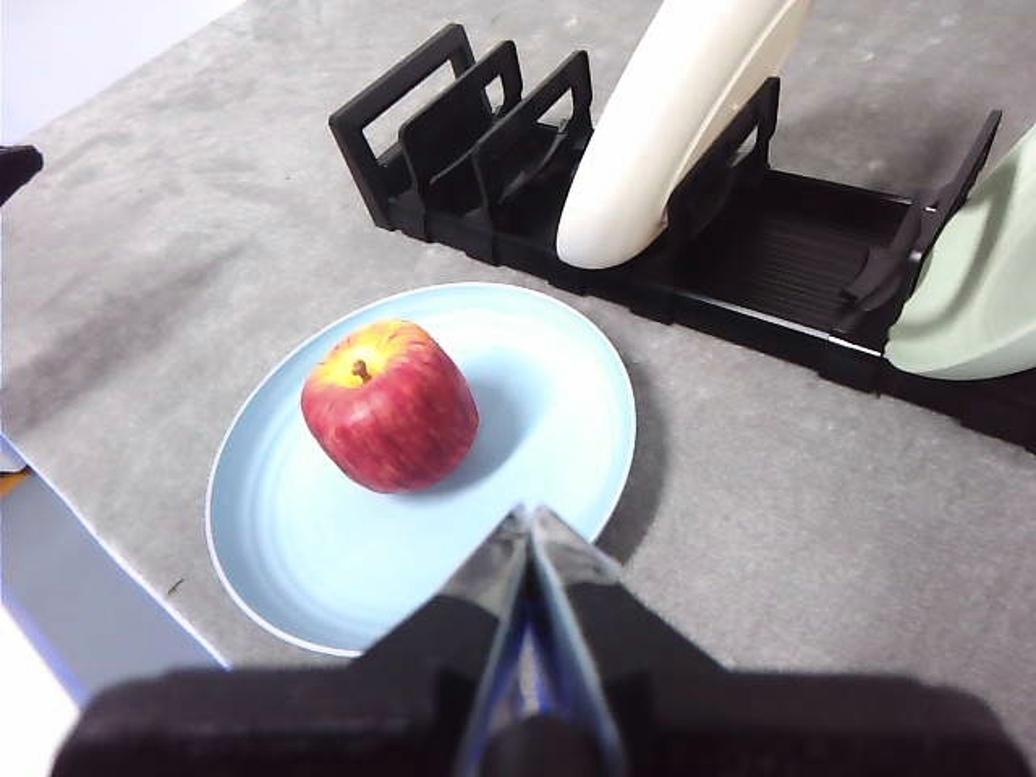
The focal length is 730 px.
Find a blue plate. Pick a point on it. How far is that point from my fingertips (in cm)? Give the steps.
Where the fingertips would meet: at (530, 527), depth: about 13.4 cm
Blue plate: at (534, 390), depth: about 36.0 cm
Ahead = object depth - fingertip depth = 36.0 - 13.4 = 22.6 cm
Right of the fingertips: about 0.2 cm
Down from the fingertips: about -2.4 cm
Straight-line distance = sqrt(ahead^2 + right^2 + down^2) = sqrt(22.6^2 + 0.2^2 + (-2.4)^2) = 22.7 cm
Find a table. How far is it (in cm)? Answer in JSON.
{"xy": [777, 504], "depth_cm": 30.4}
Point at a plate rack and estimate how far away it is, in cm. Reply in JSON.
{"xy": [761, 261], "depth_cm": 38.9}
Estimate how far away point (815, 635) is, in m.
0.268
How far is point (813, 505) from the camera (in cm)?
30.0
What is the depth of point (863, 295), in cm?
33.2
